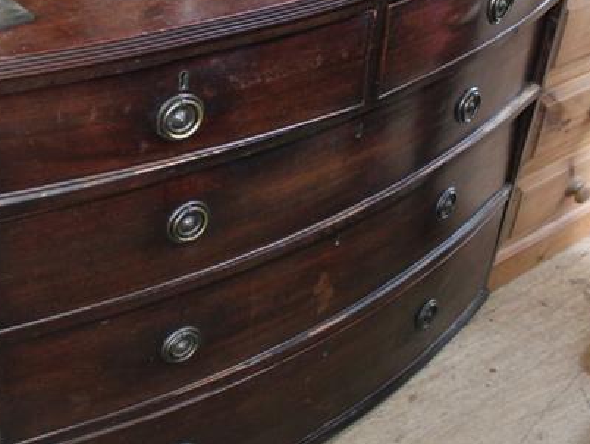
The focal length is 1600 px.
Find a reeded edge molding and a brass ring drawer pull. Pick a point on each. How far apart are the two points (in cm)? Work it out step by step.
Reeded edge molding: at (244, 21), depth: about 212.2 cm
Brass ring drawer pull: at (179, 116), depth: about 214.3 cm
Difference across the image: about 15.2 cm
Depth difference = 214.3 - 212.2 = 2.1 cm
Distance = sqrt(difference across the image^2 + depth difference^2) = sqrt(15.2^2 + 2.1^2) = 15.3 cm
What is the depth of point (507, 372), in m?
3.092
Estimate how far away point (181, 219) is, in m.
2.252
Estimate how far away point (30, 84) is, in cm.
201.1
